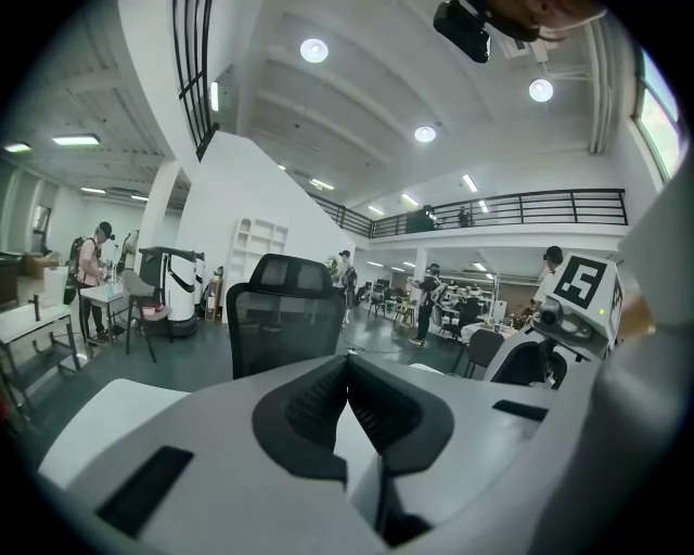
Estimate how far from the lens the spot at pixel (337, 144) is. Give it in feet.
It's about 18.8 feet away.
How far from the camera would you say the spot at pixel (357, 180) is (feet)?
That's 24.4 feet.
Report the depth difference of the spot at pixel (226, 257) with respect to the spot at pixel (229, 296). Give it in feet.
That's about 7.6 feet.
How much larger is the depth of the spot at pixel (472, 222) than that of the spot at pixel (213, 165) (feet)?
About 4.7 feet.
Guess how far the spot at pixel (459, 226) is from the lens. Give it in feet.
The spot at pixel (459, 226) sits about 14.8 feet away.
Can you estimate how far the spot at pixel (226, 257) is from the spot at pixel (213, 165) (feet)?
Just about 6.9 feet.
